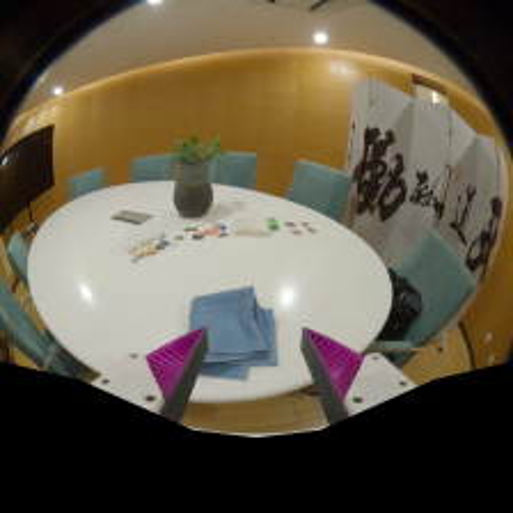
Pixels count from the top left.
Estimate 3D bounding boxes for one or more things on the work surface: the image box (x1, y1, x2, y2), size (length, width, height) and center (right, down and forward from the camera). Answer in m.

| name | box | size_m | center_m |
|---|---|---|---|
| blue folded cloth | [190, 286, 277, 380] | [0.200, 0.193, 0.059] | [-0.055, 0.170, 0.421] |

